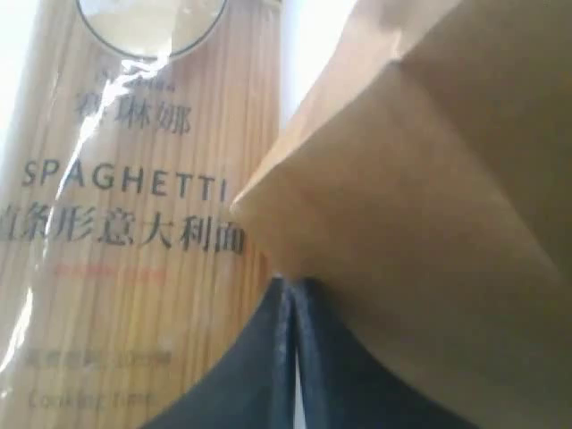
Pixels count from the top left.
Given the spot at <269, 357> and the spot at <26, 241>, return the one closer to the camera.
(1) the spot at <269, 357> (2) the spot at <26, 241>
1

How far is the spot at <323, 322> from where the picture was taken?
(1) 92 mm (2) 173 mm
1

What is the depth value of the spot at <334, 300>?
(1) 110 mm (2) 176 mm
1

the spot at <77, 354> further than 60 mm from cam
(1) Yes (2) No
1

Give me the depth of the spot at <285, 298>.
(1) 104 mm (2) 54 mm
1

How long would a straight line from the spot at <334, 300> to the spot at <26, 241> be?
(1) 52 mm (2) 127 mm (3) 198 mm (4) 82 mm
4

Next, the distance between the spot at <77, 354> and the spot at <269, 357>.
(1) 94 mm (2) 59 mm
2

